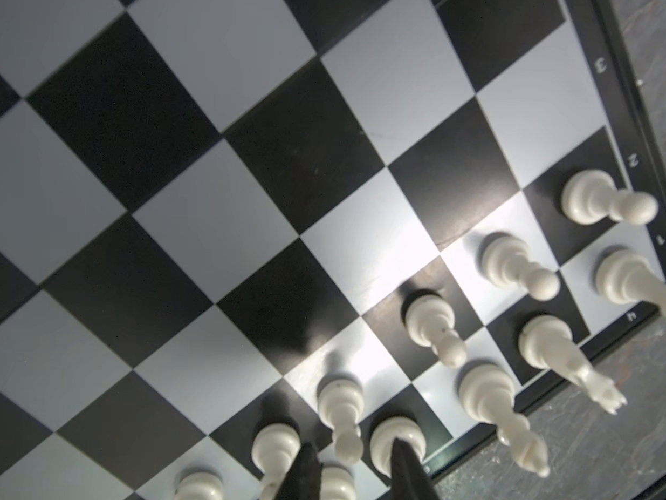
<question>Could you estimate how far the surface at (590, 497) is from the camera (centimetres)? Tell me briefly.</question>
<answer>Somewhere near 18.0 cm.</answer>
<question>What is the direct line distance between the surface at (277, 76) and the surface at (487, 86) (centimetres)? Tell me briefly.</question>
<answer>approx 5.9 cm</answer>
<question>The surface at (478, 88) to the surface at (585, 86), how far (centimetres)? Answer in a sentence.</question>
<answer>They're about 3.5 cm apart.</answer>
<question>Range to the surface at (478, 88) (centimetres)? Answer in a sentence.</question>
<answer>I'd estimate 10.1 cm.</answer>
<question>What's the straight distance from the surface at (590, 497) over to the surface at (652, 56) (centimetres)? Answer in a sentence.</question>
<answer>My estimate is 19.5 cm.</answer>
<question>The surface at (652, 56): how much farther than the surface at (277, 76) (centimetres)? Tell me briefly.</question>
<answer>About 2.4 cm.</answer>
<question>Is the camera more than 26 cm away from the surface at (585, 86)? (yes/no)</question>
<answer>no</answer>
